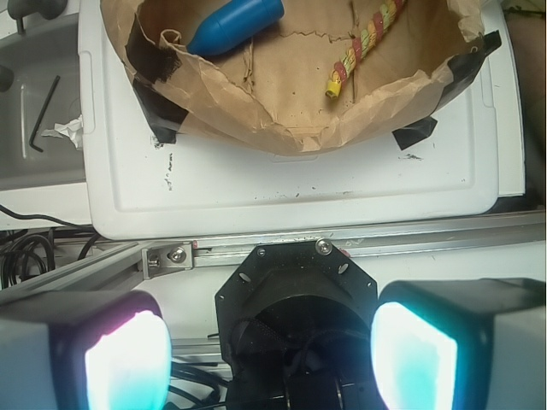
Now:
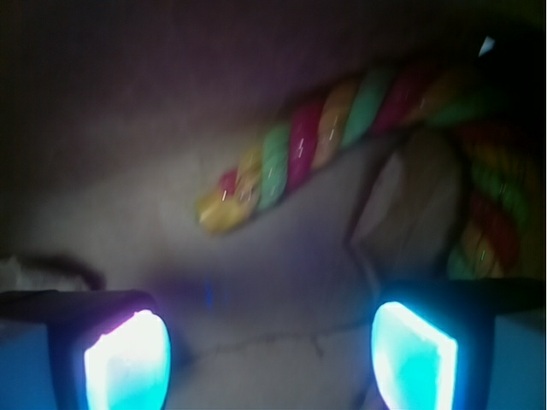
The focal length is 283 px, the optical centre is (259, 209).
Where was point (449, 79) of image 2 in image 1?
out of view
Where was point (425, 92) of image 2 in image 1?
out of view
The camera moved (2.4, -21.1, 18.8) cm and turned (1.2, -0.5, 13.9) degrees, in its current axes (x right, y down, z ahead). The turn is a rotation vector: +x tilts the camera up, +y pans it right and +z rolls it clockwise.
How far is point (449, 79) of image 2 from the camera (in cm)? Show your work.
Same point in image 1: out of view, so can't triangulate
Depth by eye ≈ 7.6 cm
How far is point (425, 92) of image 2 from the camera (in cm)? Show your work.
Same point in image 1: out of view, so can't triangulate
Depth by eye ≈ 7.7 cm
